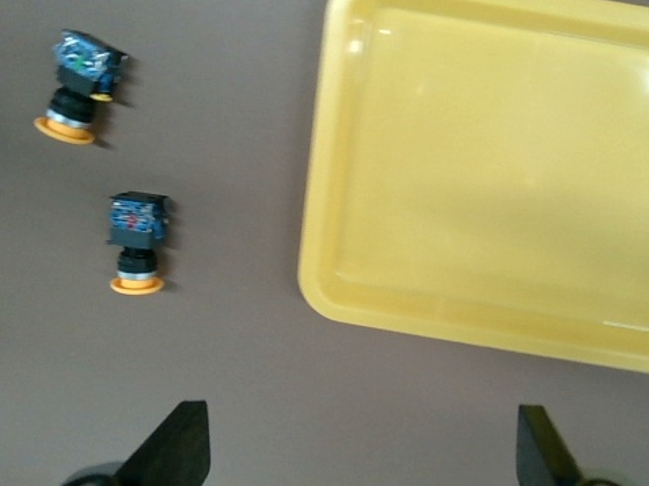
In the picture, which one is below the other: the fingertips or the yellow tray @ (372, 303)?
The fingertips appear below the yellow tray @ (372, 303) in the picture.
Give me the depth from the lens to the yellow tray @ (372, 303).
In camera coordinates, the yellow tray has a depth of 42.7 cm.
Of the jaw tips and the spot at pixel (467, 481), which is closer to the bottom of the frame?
The spot at pixel (467, 481) is closer to the bottom edge than the jaw tips.
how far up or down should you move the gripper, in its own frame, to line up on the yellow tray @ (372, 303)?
The up/down move of the end effector in its own frame that lines it up with the yellow tray @ (372, 303) is 3.4 cm down.
